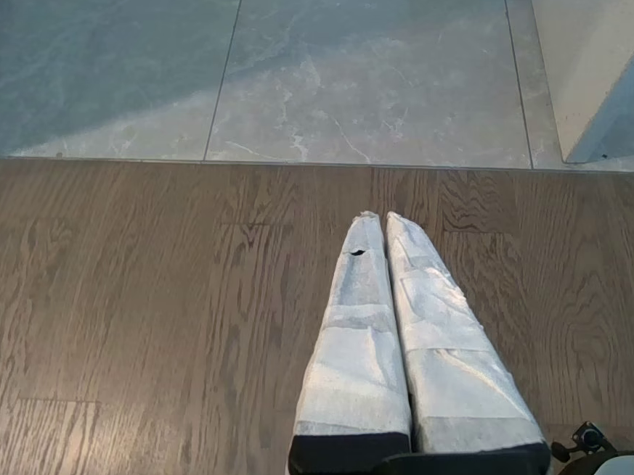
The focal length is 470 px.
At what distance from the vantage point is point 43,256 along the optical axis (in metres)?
0.838

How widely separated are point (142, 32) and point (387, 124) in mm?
618

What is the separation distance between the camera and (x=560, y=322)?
2.370ft

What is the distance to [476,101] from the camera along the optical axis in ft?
3.113

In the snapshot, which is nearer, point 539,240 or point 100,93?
point 539,240

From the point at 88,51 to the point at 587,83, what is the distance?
1025 millimetres

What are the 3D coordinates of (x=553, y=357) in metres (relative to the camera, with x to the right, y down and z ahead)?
(0.365, 0.185, 0.698)

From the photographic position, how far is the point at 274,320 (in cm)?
75.7

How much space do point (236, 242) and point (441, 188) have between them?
1.248ft

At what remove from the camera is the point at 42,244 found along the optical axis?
33.45 inches

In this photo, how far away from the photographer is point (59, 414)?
71.2cm

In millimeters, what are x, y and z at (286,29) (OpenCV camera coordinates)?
(-68, -472, 1089)

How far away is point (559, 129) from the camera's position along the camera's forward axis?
2.900 ft

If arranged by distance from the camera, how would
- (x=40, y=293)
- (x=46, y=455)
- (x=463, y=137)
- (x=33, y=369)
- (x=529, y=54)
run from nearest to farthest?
(x=46, y=455) < (x=33, y=369) < (x=40, y=293) < (x=463, y=137) < (x=529, y=54)

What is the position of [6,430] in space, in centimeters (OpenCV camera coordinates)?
(-45.9, 28.7, 70.6)

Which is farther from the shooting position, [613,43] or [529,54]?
[529,54]

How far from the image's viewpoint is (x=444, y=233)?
2.657 ft

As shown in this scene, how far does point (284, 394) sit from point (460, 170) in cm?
50.7

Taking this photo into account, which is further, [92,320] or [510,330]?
[92,320]

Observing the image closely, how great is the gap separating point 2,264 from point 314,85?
2.190 ft

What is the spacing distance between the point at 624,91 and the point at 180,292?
765 mm

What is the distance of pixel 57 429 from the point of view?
70.2 cm

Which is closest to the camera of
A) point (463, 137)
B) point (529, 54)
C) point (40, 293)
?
point (40, 293)
